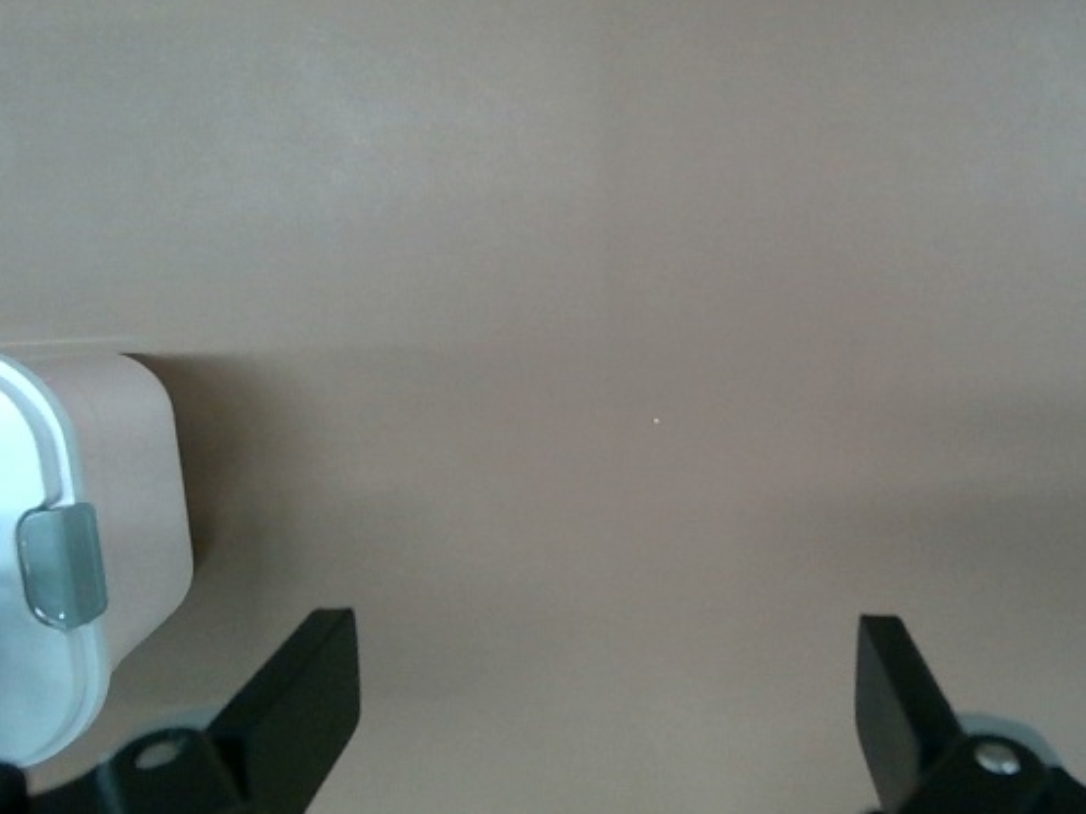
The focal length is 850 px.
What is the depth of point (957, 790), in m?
0.100
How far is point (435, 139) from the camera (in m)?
0.566
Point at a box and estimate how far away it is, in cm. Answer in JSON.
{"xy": [53, 567], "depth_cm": 43.7}
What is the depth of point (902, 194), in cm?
56.3
